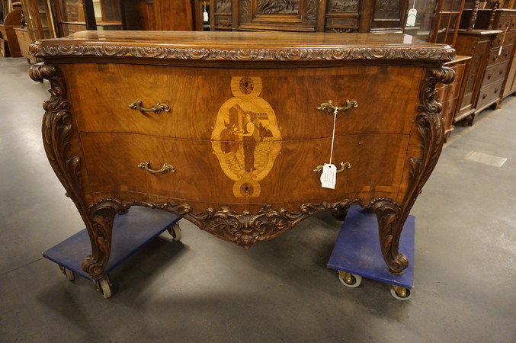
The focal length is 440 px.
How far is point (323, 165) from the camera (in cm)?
164.1
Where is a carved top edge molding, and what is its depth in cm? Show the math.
Position in the image: (244, 54)
Opposite edges: (30, 51), (454, 54)
Size in the image = √((454 − 30)² + (54 − 51)²) = 424 px
Real size ≈ 138.0 cm
Depth = focal length × real size / size in the image = 440 × 138.0 / 424 = 143.2 cm
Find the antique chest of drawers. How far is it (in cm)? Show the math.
Position in the image: (241, 129)
Opposite edges: (43, 129), (442, 129)
Size in the image = 442 − 43 = 399 px
Real size ≈ 143.1 cm
Depth = focal length × real size / size in the image = 440 × 143.1 / 399 = 157.8 cm
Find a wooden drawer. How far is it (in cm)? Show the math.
Position in the image: (227, 94)
Opposite edges: (72, 97), (416, 97)
Size in the image = 416 − 72 = 344 px
Real size ≈ 119.8 cm
Depth = focal length × real size / size in the image = 440 × 119.8 / 344 = 153.2 cm
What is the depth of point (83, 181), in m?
1.692
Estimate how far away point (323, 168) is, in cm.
163.6
